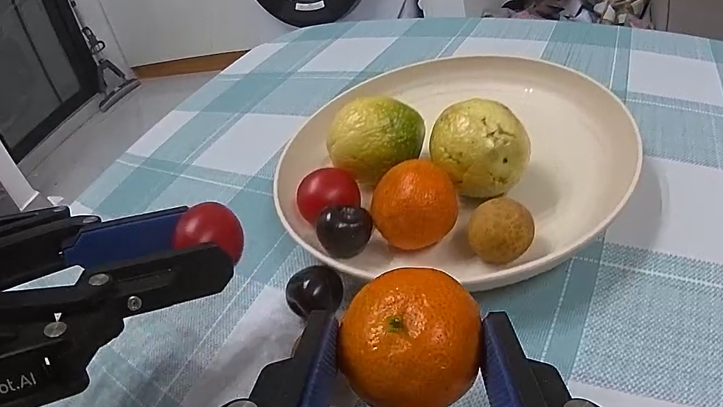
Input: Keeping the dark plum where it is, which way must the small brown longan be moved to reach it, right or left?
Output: left
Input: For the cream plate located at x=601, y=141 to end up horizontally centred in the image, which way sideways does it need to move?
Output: left
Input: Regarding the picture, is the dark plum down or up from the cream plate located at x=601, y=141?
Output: down
